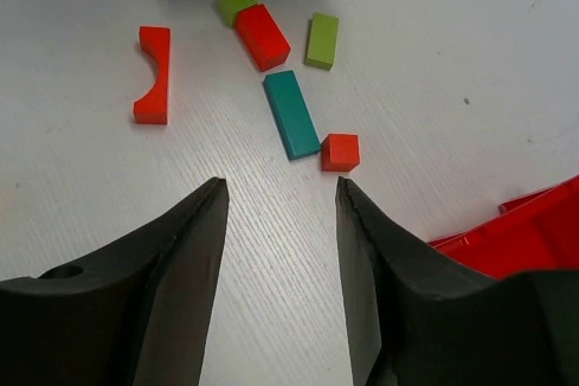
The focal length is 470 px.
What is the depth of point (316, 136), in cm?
38.9
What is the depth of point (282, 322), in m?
0.344
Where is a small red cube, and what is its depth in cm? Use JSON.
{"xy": [340, 152], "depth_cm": 37.5}
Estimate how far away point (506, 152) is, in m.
0.440
